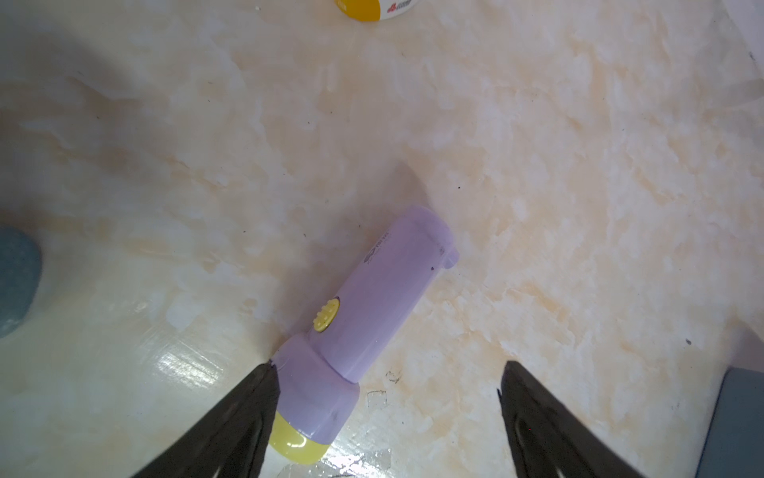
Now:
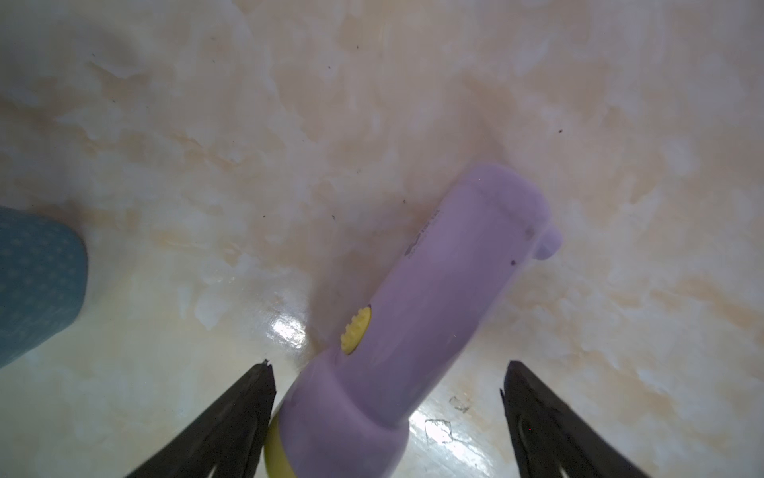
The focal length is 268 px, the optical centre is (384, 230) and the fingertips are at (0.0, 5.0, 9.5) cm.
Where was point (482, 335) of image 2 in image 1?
[409, 323]
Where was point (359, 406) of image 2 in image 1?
[334, 367]
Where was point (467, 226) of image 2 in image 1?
[406, 245]
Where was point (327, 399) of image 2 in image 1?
[308, 362]
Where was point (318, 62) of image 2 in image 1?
[300, 117]
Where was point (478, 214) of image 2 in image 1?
[412, 238]
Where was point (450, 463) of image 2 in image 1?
[386, 422]
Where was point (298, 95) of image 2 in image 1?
[282, 139]
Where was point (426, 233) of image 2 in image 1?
[380, 247]
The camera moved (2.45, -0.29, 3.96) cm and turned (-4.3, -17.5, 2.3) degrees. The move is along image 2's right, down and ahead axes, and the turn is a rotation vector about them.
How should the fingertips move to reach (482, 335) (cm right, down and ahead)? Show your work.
Match in image 1: (409, 323)
Lens distortion: small, but non-square pixels can throw off triangulation
Depth by eye ≈ 11.9 cm
Right of the camera ≈ 4.4 cm
Down from the camera ≈ 4.4 cm
Offset = (right, down, depth) - fingertips = (4.4, 4.4, 11.9) - (0.0, 5.0, 9.5) = (4.4, -0.6, 2.4) cm
Between the fingers? no
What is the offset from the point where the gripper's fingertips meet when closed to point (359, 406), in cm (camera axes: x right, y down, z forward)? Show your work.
Match in image 1: (334, 367)
Lens distortion: small
Corrected for the turn = (334, 367) rotated by (4.3, 17.5, -2.3) degrees = (422, 342)
Disparity in y = 342 - 406 = -64 px
Pixels from centre = 342 - 230 = 112 px
Depth = (focal length · move down - pixels from centre · move ahead) / disparity = (268 · (-0.29) - 112 · 3.96) / (-64) = (-77.72 - 443.52) / (-64) = -521.24 / (-64) = 8.1 cm
Right of the camera ≈ -0.8 cm
Down from the camera ≈ 5.0 cm
Offset = (right, down, depth) - fingertips = (-0.8, 5.0, 8.1) - (0.0, 5.0, 9.5) = (-0.8, 0.0, -1.4) cm
Between the fingers? yes
